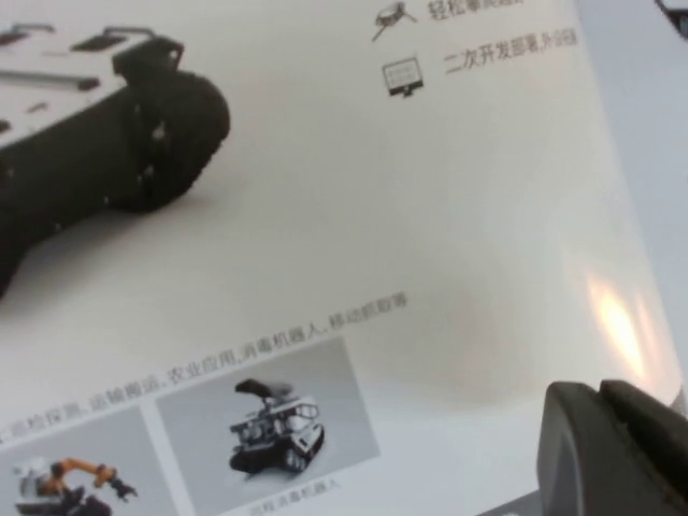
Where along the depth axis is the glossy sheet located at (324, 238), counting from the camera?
134 millimetres
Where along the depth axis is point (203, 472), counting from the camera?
128 millimetres
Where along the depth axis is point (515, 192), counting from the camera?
146 millimetres
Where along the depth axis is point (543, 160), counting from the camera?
149 millimetres
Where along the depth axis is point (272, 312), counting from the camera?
131 millimetres
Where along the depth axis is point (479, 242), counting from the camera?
143 millimetres
